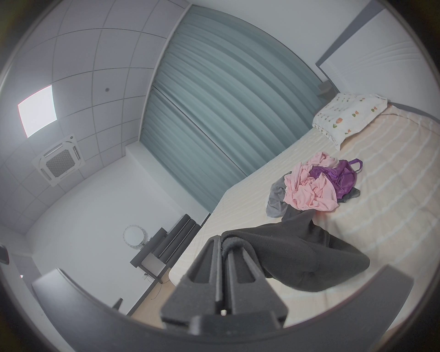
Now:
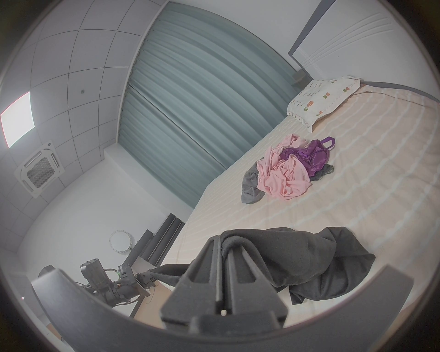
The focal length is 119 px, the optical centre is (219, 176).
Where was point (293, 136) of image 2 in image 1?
[323, 154]
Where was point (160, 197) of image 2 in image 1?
[177, 197]
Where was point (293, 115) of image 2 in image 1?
[320, 129]
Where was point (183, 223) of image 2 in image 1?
[198, 225]
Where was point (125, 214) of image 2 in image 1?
[141, 211]
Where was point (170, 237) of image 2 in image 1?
[183, 237]
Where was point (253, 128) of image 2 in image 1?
[277, 137]
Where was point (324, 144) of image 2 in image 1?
[351, 165]
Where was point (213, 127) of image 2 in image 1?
[236, 133]
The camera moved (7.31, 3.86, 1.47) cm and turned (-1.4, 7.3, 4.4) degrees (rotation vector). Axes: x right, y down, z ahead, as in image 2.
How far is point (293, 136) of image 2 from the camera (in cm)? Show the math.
Same point in image 1: (323, 154)
Lens distortion: too large to triangulate
Depth ~ 50.0 cm
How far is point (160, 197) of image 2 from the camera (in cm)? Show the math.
Same point in image 1: (177, 197)
Lens distortion: too large to triangulate
Depth ~ 267.8 cm
